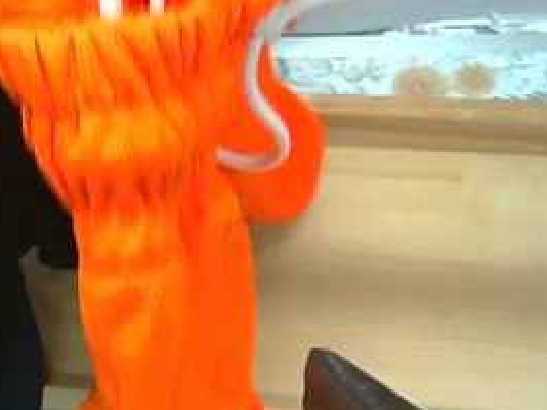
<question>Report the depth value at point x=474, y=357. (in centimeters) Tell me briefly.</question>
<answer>The camera sees point x=474, y=357 at a depth of 54.9cm.</answer>
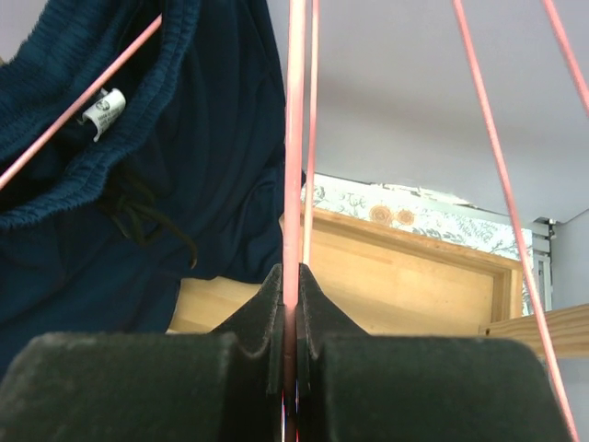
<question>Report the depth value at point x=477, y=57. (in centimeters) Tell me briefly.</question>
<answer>The camera sees point x=477, y=57 at a depth of 38.3cm.</answer>
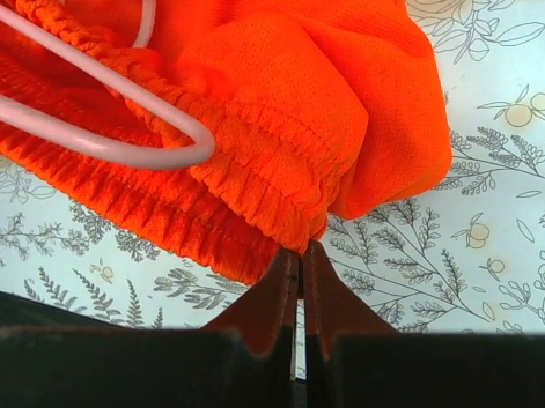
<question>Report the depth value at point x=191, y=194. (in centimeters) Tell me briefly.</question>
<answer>The camera sees point x=191, y=194 at a depth of 16.4cm.</answer>
